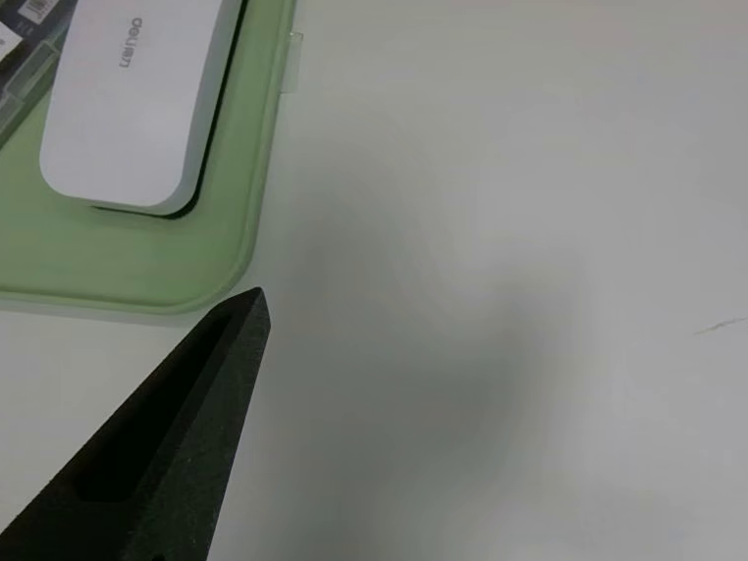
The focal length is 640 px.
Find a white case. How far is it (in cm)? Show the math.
Pixel: (135, 95)
Edge pixels: (59, 63), (219, 104)
Span in pixels = sqrt((219 - 59)^2 + (104 - 63)^2) = 165 px
Actual span ≈ 6.4 cm
Depth = focal length * actual span / span in pixels = 640 * 6.4 / 165 = 24.8 cm
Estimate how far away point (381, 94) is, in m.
0.284
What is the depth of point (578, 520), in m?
0.251
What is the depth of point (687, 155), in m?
0.276
